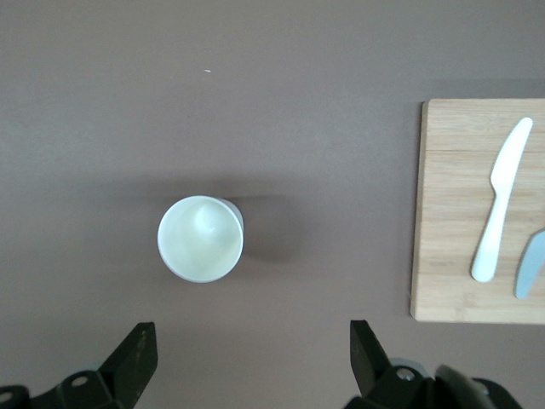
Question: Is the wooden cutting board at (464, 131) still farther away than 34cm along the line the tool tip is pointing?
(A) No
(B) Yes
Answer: (A) No

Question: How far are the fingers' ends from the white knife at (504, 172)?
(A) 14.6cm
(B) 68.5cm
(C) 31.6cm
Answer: (C) 31.6cm

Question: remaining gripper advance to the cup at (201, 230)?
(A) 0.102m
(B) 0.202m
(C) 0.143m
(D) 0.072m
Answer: (B) 0.202m

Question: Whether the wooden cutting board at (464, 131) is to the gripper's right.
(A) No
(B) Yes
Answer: (B) Yes

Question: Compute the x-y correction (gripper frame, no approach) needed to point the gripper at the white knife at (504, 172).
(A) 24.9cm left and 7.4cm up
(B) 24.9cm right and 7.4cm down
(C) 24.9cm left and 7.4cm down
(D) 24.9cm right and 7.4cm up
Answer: (D) 24.9cm right and 7.4cm up

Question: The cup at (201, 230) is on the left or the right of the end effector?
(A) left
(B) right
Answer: (A) left

